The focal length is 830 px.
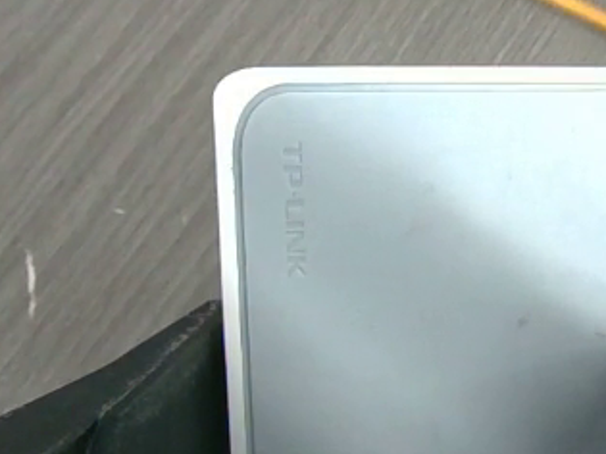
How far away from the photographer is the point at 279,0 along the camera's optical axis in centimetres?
34.7

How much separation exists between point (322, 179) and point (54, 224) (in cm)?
23.7

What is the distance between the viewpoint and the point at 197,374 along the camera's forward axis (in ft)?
0.405

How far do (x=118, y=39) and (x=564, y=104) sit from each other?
25.5 centimetres

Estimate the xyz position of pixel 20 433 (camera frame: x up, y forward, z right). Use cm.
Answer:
(-2.1, 9.2, -2.8)

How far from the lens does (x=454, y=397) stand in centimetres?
12.4

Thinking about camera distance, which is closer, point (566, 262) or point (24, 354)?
point (566, 262)

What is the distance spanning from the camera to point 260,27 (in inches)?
13.61

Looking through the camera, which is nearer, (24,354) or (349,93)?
(349,93)

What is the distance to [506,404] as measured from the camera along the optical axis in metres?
0.124

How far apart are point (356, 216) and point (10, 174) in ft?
0.812

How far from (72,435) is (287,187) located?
0.154ft

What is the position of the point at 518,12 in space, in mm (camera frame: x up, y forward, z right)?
(93, 348, 93)

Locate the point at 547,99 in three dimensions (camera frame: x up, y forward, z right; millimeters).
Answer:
(19, 121, 37)

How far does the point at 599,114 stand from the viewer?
0.397ft

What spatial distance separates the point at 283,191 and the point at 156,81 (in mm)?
234

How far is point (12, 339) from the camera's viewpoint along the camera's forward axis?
334 millimetres

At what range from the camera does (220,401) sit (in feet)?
0.438

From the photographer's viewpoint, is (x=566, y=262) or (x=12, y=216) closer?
(x=566, y=262)

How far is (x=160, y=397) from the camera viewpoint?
0.109 meters

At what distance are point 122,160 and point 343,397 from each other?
0.235m
